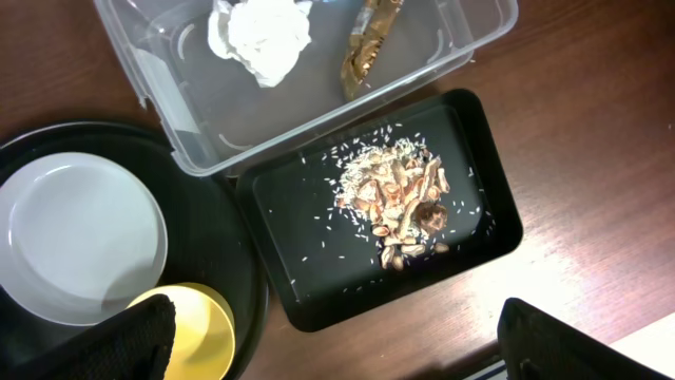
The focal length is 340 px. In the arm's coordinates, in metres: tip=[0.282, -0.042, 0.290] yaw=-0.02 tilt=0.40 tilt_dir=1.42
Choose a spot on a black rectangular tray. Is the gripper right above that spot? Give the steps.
Black rectangular tray: pixel (333, 284)
Going straight down, the gripper lands at: (321, 210)
Gap right in the image ~ 0.016 m
Gap up in the image ~ -0.087 m
Image right, in the arm's axes = (cos(yaw), sin(yaw)) = (cos(-0.02), sin(-0.02)) = (1.000, -0.020)
Image up, in the arm's axes = (-sin(yaw), cos(yaw)) = (0.020, 1.000)
Move = gap right * image right + gap up * image up = 0.016 * (1.000, -0.020) + (-0.087) * (0.020, 1.000) = (0.014, -0.087) m
New position = tip + move = (0.282, -0.042) + (0.014, -0.087) = (0.296, -0.129) m
Distance to move = sqrt(0.014**2 + (-0.087)**2) = 0.088 m
Lined up (within 0.02 m)? 0.088 >= 0.02, so no
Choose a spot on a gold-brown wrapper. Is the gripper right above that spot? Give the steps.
Gold-brown wrapper: pixel (357, 67)
Going straight down, the gripper lands at: (321, 210)
Gap right in the image ~ 0.036 m
Gap up in the image ~ 0.154 m
Image right, in the arm's axes = (cos(yaw), sin(yaw)) = (cos(-0.02), sin(-0.02)) = (1.000, -0.020)
Image up, in the arm's axes = (-sin(yaw), cos(yaw)) = (0.020, 1.000)
Move = gap right * image right + gap up * image up = 0.036 * (1.000, -0.020) + 0.154 * (0.020, 1.000) = (0.039, 0.153) m
New position = tip + move = (0.282, -0.042) + (0.039, 0.153) = (0.321, 0.111) m
Distance to move = sqrt(0.039**2 + 0.153**2) = 0.158 m
Lined up (within 0.02 m)? 0.158 >= 0.02, so no
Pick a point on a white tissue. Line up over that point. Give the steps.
White tissue: pixel (258, 30)
Going straight down, the gripper lands at: (321, 210)
Gap right in the image ~ -0.060 m
Gap up in the image ~ 0.173 m
Image right, in the arm's axes = (cos(yaw), sin(yaw)) = (cos(-0.02), sin(-0.02)) = (1.000, -0.020)
Image up, in the arm's axes = (-sin(yaw), cos(yaw)) = (0.020, 1.000)
Move = gap right * image right + gap up * image up = -0.060 * (1.000, -0.020) + 0.173 * (0.020, 1.000) = (-0.057, 0.174) m
New position = tip + move = (0.282, -0.042) + (-0.057, 0.174) = (0.225, 0.132) m
Distance to move = sqrt((-0.057)**2 + 0.174**2) = 0.183 m
Lined up to begin with (within 0.02 m)? 0.183 >= 0.02, so no
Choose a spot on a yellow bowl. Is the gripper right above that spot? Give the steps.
Yellow bowl: pixel (203, 353)
Going straight down, the gripper lands at: (321, 210)
Gap right in the image ~ -0.133 m
Gap up in the image ~ -0.164 m
Image right, in the arm's axes = (cos(yaw), sin(yaw)) = (cos(-0.02), sin(-0.02)) = (1.000, -0.020)
Image up, in the arm's axes = (-sin(yaw), cos(yaw)) = (0.020, 1.000)
Move = gap right * image right + gap up * image up = -0.133 * (1.000, -0.020) + (-0.164) * (0.020, 1.000) = (-0.136, -0.161) m
New position = tip + move = (0.282, -0.042) + (-0.136, -0.161) = (0.146, -0.203) m
Distance to move = sqrt((-0.136)**2 + (-0.161)**2) = 0.211 m
Lined up (within 0.02 m)? 0.211 >= 0.02, so no
